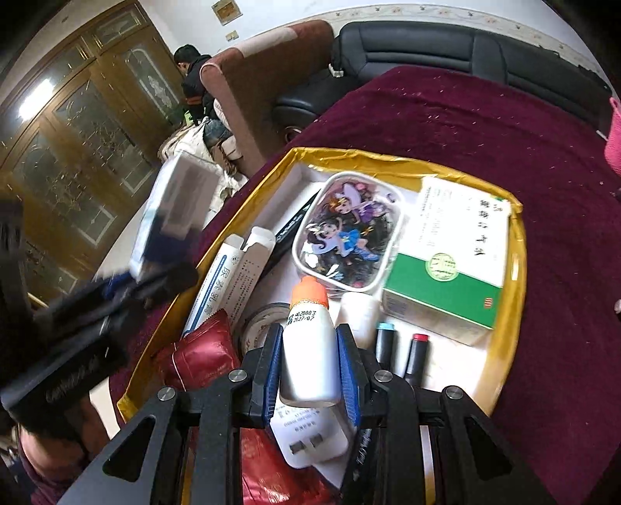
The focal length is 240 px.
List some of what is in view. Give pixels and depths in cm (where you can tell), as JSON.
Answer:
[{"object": "red packet", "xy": [202, 361], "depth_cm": 14.6}, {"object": "tube box", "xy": [229, 276], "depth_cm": 17.9}, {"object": "orange cap", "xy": [310, 293], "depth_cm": 12.8}, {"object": "tray", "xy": [516, 267]}, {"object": "cartoon tin", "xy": [349, 232], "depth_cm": 16.5}, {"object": "white plug", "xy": [310, 434], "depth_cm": 10.9}]

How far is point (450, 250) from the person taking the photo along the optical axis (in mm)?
122

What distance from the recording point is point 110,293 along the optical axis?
0.116m

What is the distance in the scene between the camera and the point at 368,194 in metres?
0.174

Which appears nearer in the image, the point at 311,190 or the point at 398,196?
the point at 398,196

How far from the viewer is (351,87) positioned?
3.444 feet

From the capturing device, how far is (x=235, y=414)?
0.209 ft

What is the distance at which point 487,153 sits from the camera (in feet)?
0.659

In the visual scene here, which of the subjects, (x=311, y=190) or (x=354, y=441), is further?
(x=311, y=190)

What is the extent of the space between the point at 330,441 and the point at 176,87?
3395mm

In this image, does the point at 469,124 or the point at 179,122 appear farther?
the point at 179,122

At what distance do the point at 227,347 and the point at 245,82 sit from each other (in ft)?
4.075

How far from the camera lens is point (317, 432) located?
109mm

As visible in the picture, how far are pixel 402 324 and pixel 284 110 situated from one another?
1.261 meters

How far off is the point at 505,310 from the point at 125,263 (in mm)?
2539

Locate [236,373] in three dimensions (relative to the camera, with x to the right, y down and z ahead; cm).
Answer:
(-2.6, 3.9, 8.0)

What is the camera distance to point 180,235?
0.400ft

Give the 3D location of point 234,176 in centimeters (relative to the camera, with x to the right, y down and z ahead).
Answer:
(-50.0, -63.6, 151.7)
